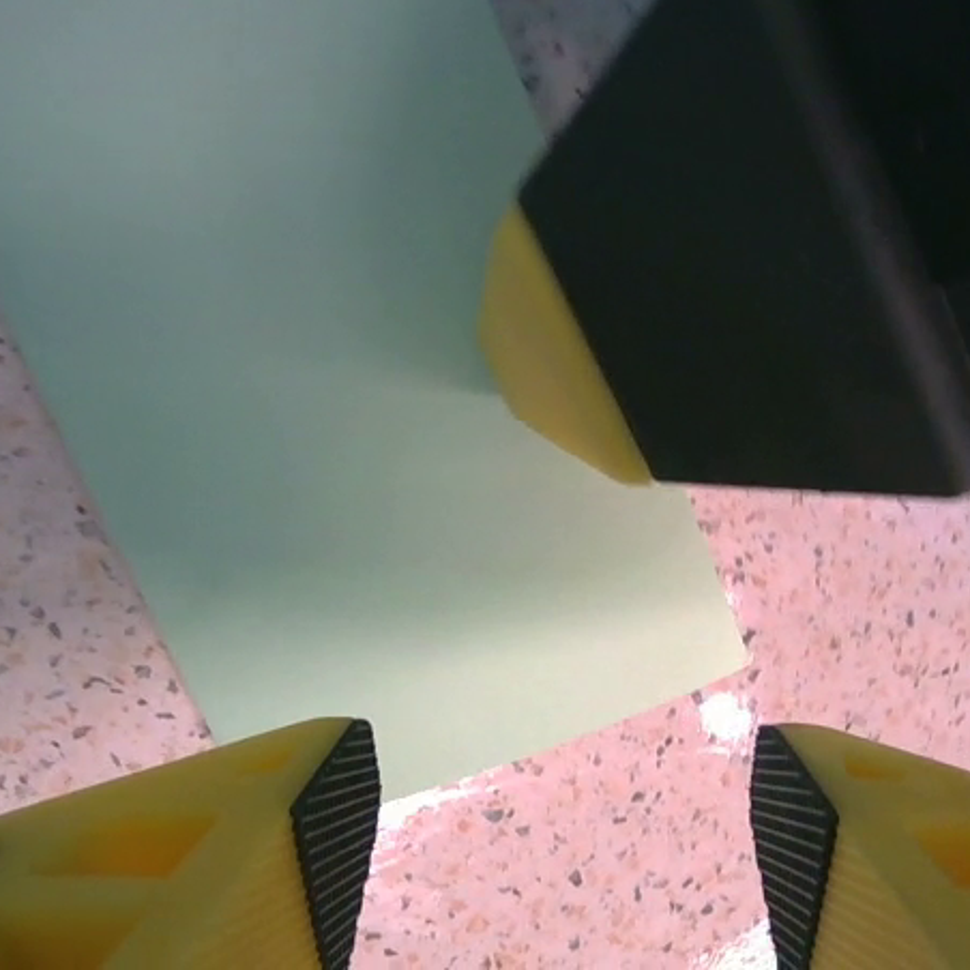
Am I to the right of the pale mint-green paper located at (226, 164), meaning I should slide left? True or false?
True.
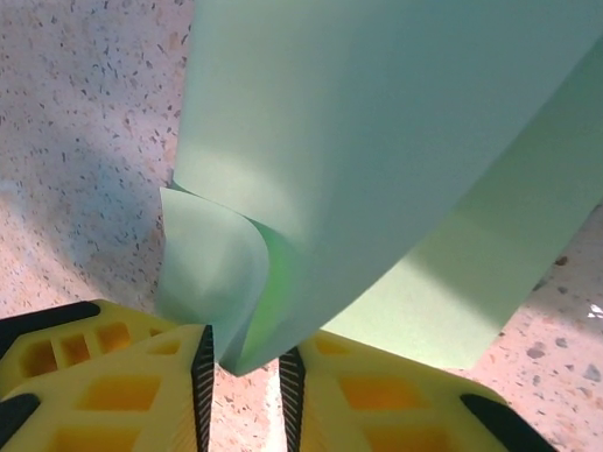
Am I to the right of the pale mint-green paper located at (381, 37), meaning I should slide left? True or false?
False.
